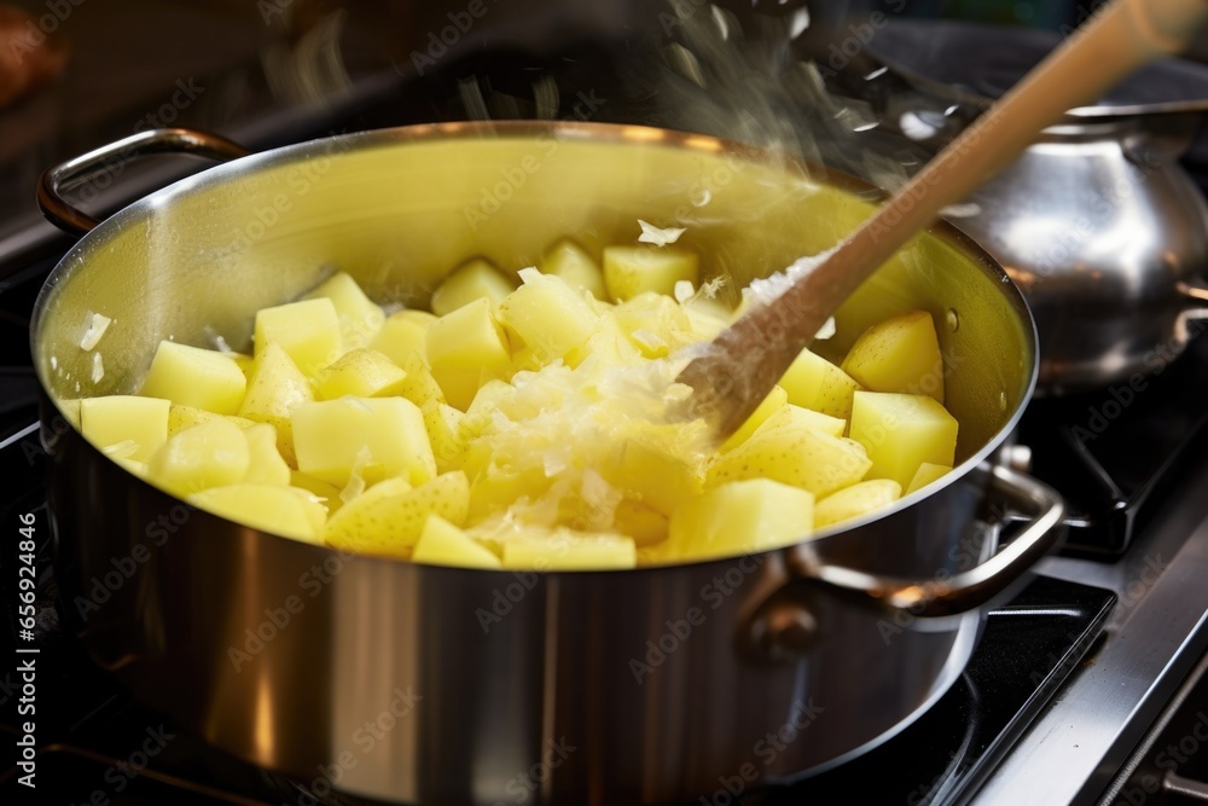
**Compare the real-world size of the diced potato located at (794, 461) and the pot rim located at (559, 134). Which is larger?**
pot rim

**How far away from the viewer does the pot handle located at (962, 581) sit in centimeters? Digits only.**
43.9

